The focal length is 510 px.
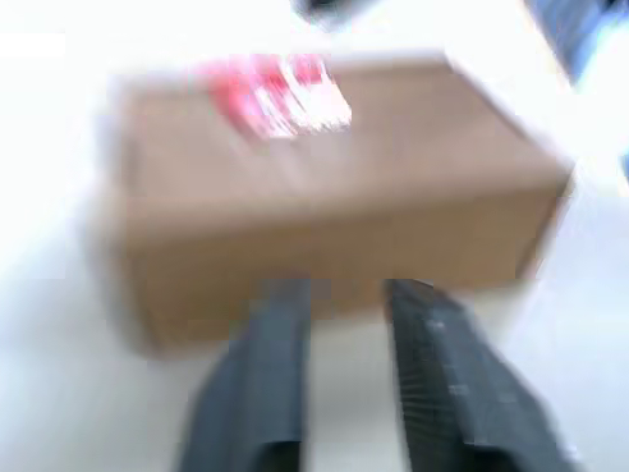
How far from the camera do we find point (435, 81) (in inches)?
8.05

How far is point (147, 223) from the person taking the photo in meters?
0.145

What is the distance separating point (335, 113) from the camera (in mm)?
181

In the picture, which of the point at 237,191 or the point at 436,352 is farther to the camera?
the point at 237,191

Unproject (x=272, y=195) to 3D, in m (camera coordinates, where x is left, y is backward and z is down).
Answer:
(0.012, -0.147, -0.012)

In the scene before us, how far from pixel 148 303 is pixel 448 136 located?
113 mm

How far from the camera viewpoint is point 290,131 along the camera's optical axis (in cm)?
17.3

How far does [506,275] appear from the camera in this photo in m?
0.188

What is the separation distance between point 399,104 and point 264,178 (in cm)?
6.7

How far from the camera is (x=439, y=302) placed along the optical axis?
3.06 inches

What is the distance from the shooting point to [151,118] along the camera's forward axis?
0.180m

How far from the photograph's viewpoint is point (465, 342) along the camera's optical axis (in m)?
0.069

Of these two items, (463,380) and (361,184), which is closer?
(463,380)

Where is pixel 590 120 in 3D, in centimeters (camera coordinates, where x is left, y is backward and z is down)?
(-17.5, -32.5, -7.3)

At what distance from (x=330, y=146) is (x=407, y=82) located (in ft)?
0.189

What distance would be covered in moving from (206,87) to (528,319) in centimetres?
15.1

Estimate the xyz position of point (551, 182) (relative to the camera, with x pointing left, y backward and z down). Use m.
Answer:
(-0.076, -0.163, -0.017)

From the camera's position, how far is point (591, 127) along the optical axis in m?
0.319

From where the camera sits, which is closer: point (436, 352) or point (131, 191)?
point (436, 352)

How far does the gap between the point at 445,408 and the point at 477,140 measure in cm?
12.7

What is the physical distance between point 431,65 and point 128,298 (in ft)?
0.499
